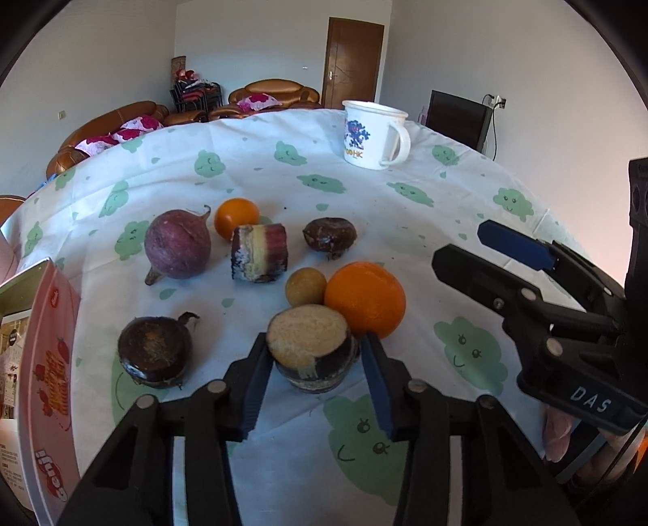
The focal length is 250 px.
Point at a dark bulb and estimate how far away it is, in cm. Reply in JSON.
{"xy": [330, 236], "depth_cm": 17.6}
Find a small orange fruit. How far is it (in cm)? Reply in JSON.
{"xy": [236, 219], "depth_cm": 18.1}
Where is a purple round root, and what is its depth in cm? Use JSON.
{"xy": [177, 244], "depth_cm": 13.6}
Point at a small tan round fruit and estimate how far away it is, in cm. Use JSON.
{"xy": [306, 286], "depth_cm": 14.2}
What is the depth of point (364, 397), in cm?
11.8
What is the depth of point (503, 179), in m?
0.285
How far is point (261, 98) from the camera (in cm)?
261.3
